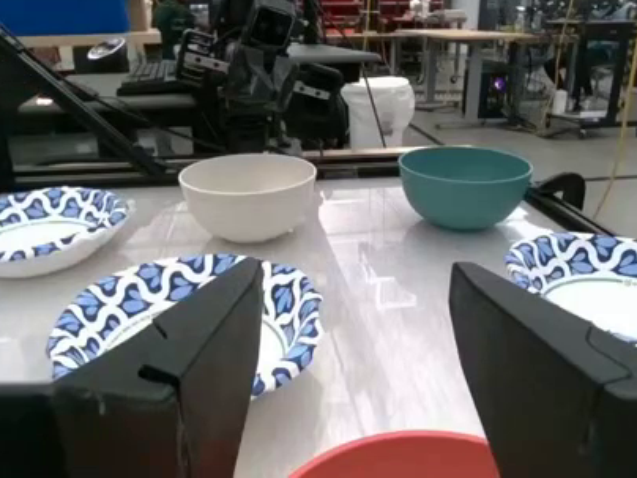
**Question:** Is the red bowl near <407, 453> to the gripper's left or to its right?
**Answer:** right

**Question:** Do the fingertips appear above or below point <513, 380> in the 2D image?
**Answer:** Above

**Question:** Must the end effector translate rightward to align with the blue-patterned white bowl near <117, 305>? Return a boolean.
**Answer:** False

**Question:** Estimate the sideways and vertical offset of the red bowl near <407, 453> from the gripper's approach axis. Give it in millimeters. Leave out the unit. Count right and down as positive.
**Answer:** (30, 115)

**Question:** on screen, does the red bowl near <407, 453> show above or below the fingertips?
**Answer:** Below

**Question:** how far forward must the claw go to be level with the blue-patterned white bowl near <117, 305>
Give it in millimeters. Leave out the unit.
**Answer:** 244

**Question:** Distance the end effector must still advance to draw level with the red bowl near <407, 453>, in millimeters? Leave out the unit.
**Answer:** 61

